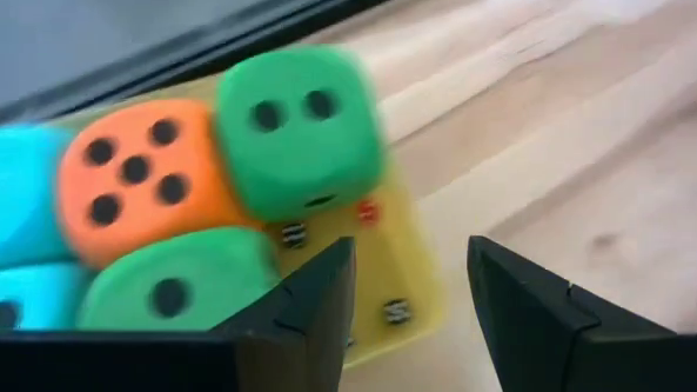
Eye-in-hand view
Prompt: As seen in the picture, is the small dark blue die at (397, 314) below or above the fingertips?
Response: below

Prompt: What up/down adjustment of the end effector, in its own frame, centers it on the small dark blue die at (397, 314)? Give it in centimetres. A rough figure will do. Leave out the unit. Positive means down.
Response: 10

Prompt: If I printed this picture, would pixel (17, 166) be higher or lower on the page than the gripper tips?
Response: higher

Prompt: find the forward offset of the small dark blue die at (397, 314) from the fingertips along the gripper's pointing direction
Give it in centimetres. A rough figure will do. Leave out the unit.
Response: 10

